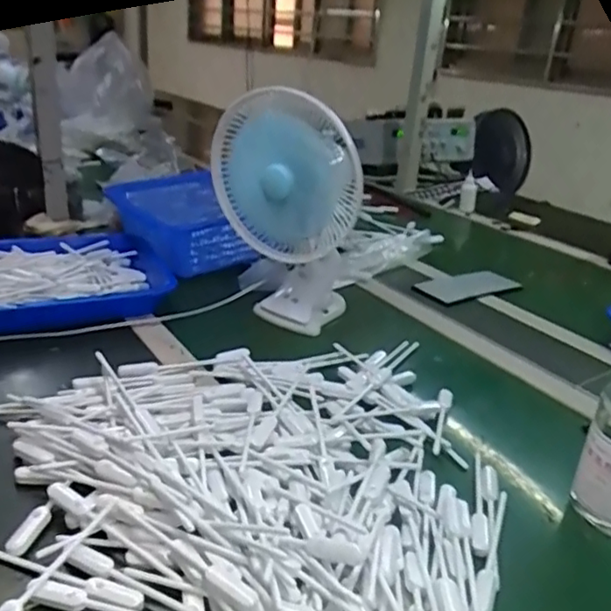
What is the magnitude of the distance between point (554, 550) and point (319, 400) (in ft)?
0.874

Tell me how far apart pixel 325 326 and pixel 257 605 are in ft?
1.696

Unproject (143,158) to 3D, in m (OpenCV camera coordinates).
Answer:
(-0.358, -0.325, 1.352)

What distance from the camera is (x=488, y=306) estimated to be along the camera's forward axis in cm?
101.2

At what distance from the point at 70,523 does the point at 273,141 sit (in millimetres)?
525

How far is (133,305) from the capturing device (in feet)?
2.736

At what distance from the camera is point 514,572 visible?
547 millimetres

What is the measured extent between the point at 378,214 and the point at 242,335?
0.658 m

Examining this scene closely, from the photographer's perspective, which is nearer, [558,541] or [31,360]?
[558,541]

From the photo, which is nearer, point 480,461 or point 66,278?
point 480,461

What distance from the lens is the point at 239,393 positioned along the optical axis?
66.4 centimetres

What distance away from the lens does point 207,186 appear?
3.816ft

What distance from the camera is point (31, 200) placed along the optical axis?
1328mm

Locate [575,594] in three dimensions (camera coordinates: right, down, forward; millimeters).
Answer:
(234, 251, 532)

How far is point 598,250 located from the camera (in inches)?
51.19

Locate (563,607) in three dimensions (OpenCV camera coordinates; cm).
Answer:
(22.2, 26.0, 52.8)

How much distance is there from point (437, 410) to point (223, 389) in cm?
23.6

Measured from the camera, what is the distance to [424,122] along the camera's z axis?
5.347 ft

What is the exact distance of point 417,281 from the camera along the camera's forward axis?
3.567 ft

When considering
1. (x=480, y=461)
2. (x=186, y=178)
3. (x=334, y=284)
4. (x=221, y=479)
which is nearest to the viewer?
(x=221, y=479)

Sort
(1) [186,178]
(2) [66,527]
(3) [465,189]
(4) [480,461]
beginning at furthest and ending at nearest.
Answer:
(3) [465,189], (1) [186,178], (4) [480,461], (2) [66,527]

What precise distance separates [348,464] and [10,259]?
0.622m
